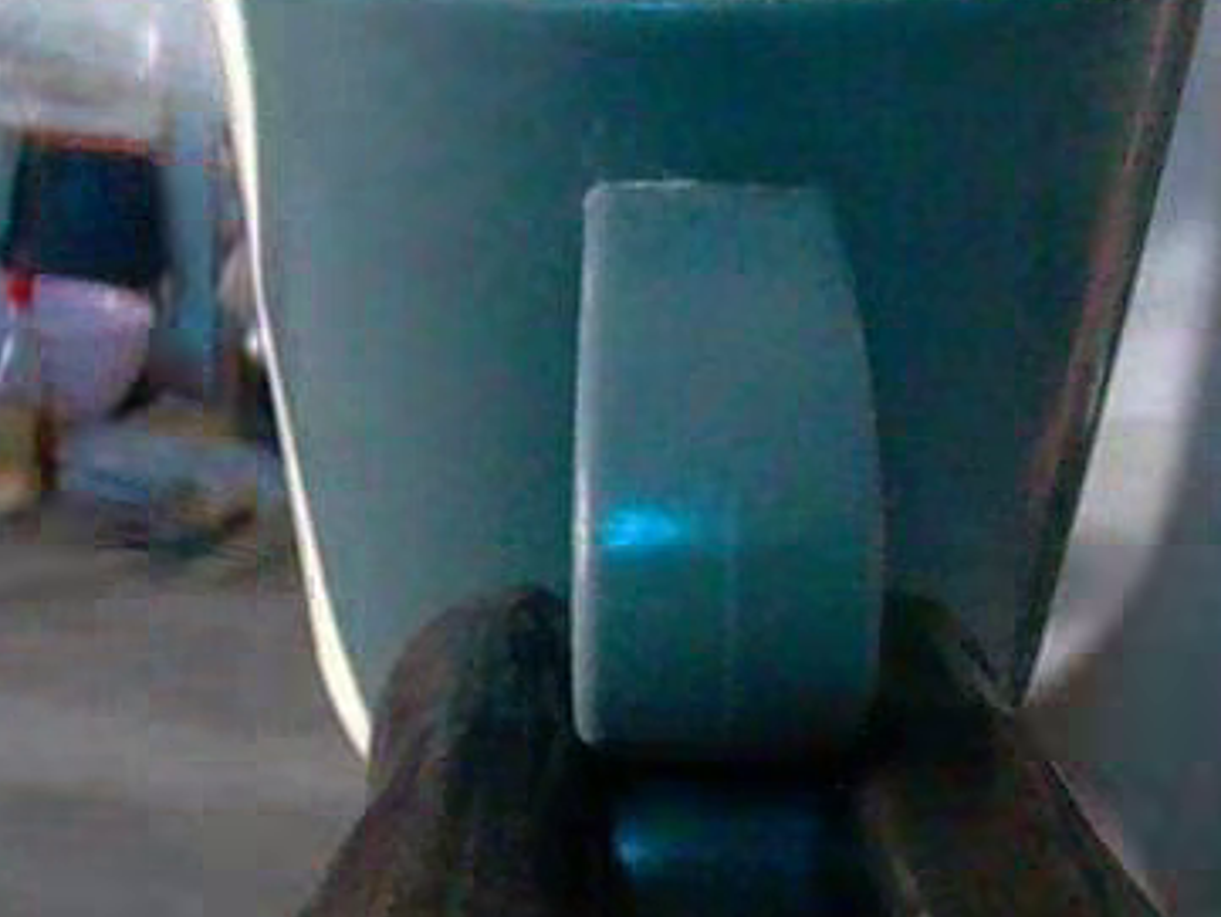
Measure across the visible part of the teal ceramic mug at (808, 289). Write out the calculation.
True span ≈ 7.3 cm
Endpoints: (257, 275), (1122, 297)
Span in the image = √((1122 - 257)² + (297 - 275)²) = 865 px
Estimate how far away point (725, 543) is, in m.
0.068
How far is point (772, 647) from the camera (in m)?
0.069
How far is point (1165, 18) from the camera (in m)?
0.098
